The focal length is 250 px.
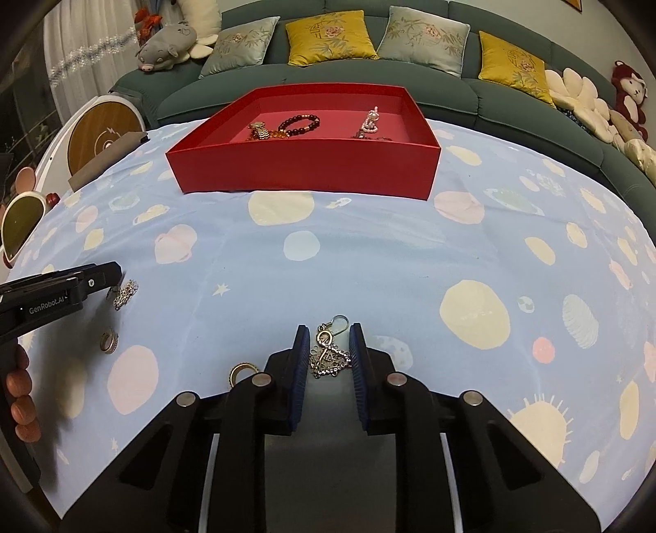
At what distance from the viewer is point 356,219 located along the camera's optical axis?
0.182 m

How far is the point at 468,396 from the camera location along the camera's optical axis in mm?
65

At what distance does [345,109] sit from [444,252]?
0.304 m

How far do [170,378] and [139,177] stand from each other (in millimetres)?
303

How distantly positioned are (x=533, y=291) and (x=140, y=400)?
0.264 meters

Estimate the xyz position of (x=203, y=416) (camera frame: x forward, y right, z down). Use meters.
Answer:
(0.062, -0.039, 0.047)

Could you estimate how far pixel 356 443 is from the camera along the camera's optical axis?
93mm

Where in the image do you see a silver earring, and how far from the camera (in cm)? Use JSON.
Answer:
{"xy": [328, 358], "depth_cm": 12.1}

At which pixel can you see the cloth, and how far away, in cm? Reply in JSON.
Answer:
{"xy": [369, 254], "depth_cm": 16.1}

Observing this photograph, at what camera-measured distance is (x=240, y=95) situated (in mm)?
780

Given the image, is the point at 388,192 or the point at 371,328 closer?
the point at 371,328

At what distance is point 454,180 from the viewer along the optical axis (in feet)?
0.709

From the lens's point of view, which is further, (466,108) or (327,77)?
(327,77)

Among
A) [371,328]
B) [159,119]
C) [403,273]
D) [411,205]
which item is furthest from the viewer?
[159,119]

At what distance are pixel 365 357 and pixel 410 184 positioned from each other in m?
0.144

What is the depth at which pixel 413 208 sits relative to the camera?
7.43 inches

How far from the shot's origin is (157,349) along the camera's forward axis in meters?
0.123

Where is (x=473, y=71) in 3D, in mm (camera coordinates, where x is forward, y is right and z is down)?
(792, 705, -941)

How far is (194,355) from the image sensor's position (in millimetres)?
122
